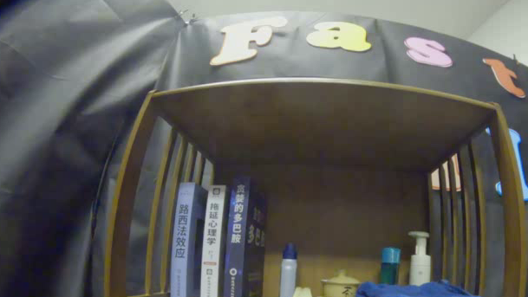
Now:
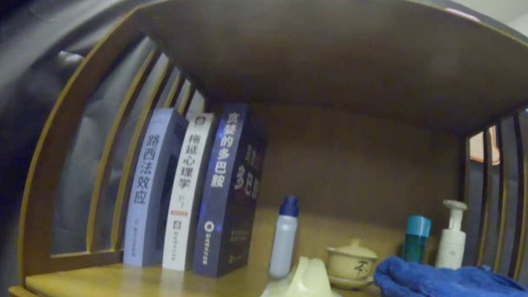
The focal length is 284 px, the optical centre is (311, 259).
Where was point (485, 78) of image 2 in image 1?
[424, 130]
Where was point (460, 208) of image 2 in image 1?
[423, 236]
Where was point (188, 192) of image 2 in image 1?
[215, 247]
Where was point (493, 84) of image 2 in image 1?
[433, 132]
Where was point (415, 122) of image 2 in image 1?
[383, 168]
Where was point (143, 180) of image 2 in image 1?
[180, 240]
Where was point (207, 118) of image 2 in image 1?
[221, 189]
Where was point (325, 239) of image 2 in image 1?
[320, 273]
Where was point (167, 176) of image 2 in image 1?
[197, 235]
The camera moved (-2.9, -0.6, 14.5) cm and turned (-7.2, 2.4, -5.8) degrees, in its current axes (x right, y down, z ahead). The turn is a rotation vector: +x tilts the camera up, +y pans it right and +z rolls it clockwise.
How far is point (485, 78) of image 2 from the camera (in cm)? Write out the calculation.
Same point in image 1: (424, 130)
Lens distortion: too large to triangulate
Estimated depth ~ 25.4 cm
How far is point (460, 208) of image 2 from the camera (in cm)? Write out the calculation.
Same point in image 1: (423, 236)
Lens distortion: too large to triangulate
Estimated depth ~ 42.4 cm
